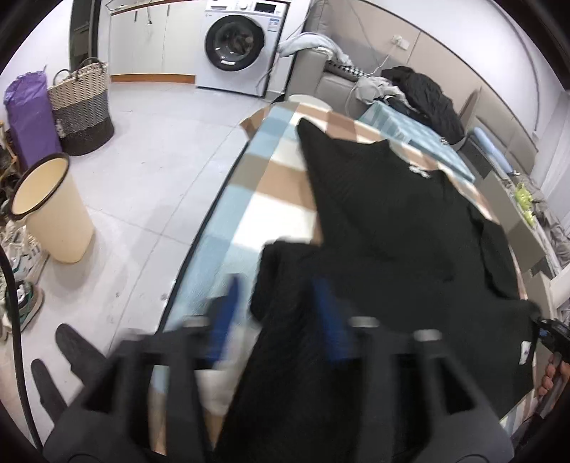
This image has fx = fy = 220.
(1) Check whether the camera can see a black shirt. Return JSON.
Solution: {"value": true}
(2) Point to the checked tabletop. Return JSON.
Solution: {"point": [278, 199]}
